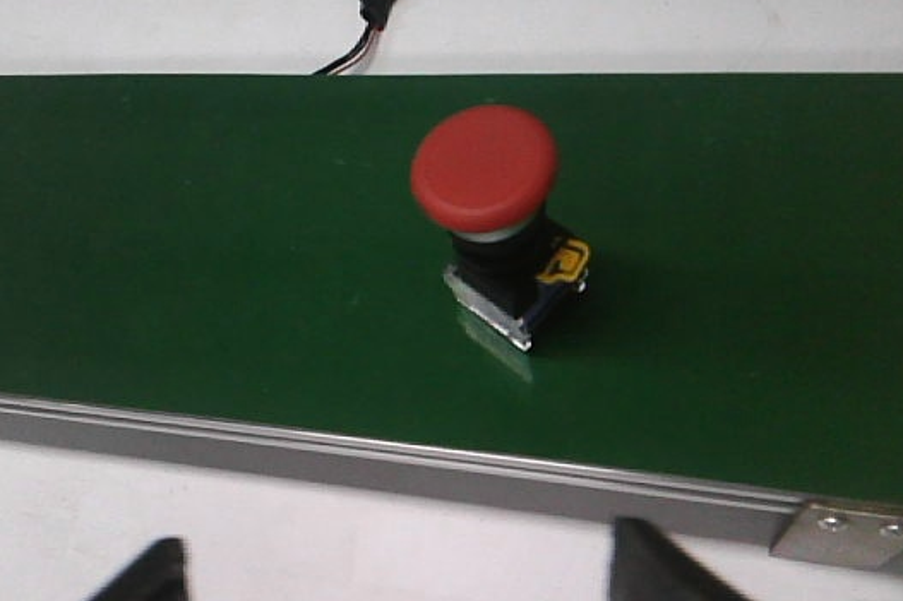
I want to know how far the red button at (x=487, y=165) is from the camera. I need it in centimetres. Just the number.
20.3

Planning a pinch grasp: is the red button at (x=487, y=165) narrower than the 2cm finger gap? Yes or no?
no

